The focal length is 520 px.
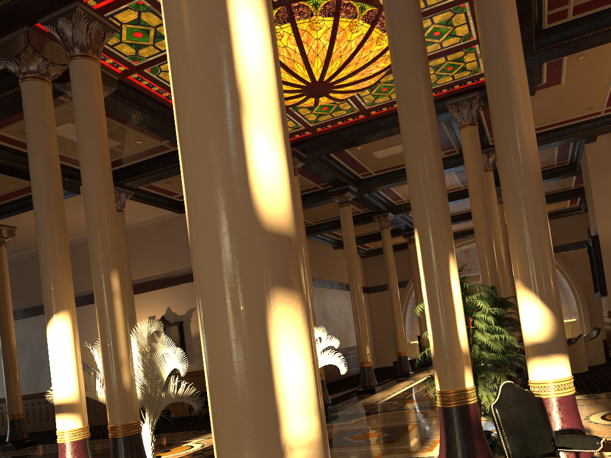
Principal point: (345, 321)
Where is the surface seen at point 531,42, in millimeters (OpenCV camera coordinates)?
(2937, -4534, 8415)

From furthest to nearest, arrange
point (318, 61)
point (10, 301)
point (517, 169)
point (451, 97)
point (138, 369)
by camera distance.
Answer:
point (10, 301) → point (451, 97) → point (318, 61) → point (138, 369) → point (517, 169)

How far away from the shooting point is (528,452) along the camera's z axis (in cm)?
303

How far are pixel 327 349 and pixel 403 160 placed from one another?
9.63m

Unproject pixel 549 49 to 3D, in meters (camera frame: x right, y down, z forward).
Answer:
(3.37, -4.59, 8.76)

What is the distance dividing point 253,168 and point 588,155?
14779mm

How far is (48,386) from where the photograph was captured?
17881mm

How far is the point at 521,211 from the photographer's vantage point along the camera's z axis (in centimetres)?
444

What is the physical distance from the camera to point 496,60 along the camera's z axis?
178 inches

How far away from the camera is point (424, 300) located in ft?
15.9

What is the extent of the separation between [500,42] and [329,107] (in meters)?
6.34

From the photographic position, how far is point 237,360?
4.82ft

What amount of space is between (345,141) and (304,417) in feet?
35.5

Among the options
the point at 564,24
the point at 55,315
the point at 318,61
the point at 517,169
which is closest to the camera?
the point at 517,169

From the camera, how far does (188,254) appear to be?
15.8m

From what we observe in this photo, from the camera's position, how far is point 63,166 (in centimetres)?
1121

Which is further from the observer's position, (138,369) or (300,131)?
(300,131)

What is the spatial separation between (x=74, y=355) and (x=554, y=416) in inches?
219

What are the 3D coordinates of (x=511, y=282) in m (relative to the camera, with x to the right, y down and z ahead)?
(5.38, -1.28, 17.00)

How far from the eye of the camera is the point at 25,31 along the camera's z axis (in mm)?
6334

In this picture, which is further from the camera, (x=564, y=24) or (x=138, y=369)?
(x=564, y=24)

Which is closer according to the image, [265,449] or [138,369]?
[265,449]

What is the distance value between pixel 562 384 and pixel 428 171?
7.29ft
